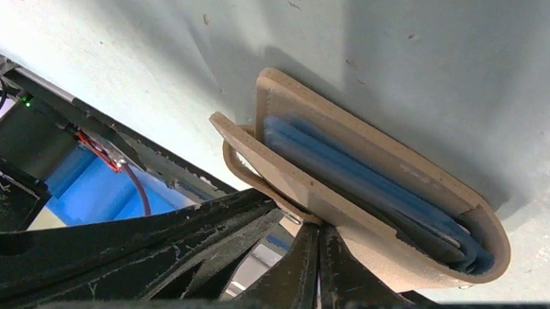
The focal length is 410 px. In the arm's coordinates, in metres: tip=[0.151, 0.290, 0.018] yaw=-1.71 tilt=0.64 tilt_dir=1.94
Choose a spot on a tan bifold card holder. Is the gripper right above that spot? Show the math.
Tan bifold card holder: at (281, 95)
Going straight down, the gripper lands at: (338, 200)
Error right in the image ≈ -0.014 m
Error up in the image ≈ 0.066 m
Image right, in the arm's axes = (cos(yaw), sin(yaw)) = (cos(-1.71), sin(-1.71)) = (-0.139, -0.990)
Image up, in the arm's axes = (-sin(yaw), cos(yaw)) = (0.990, -0.139)
Move = error right × image right + error up × image up = -0.014 × (-0.139, -0.990) + 0.066 × (0.990, -0.139) = (0.067, 0.005) m
New position = tip + move = (0.151, 0.290) + (0.067, 0.005) = (0.218, 0.295) m
Distance to move = √(0.067² + 0.005²) = 0.067 m
Lined up (within 0.02 m)? 0.067 ≥ 0.02, so no
